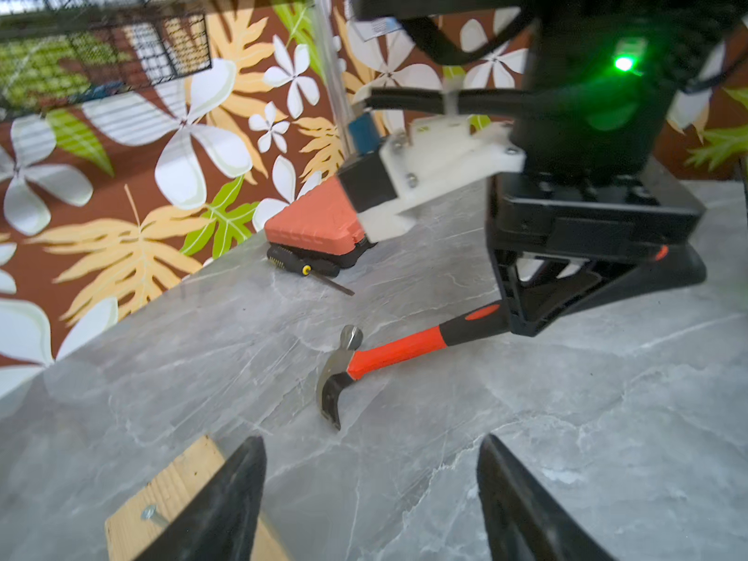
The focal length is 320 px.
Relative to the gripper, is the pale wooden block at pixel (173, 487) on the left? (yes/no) yes
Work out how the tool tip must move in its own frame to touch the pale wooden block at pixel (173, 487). left by 141 millimetres, down by 140 millimetres, forward by 75 millimetres
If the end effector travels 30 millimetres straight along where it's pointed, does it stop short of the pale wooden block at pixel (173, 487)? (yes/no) yes
